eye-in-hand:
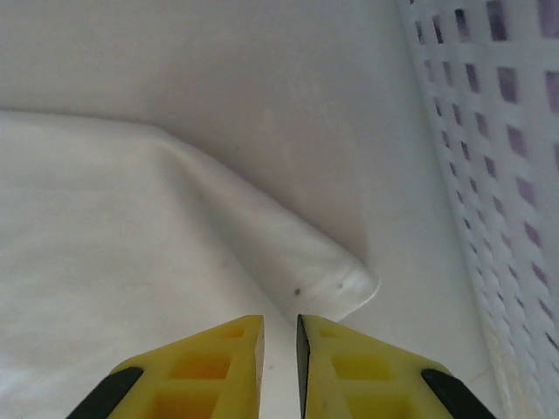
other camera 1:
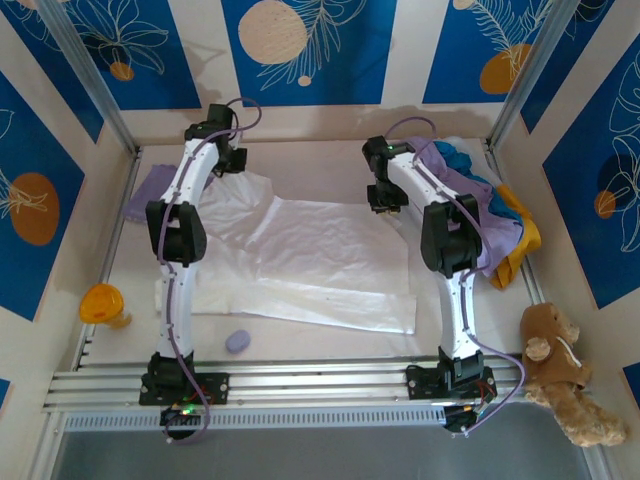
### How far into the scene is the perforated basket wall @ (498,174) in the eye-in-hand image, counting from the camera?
3.0 inches

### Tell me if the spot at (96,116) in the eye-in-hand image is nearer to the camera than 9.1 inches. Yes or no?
yes

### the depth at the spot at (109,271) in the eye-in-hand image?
4.8 inches

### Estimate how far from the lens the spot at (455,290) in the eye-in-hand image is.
5.9 inches

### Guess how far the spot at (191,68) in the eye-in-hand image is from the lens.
4.1 inches

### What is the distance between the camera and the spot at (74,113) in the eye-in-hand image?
4.1 inches

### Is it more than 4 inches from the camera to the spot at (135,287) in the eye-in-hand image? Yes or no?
yes

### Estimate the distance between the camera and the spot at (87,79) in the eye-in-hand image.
4.0 inches

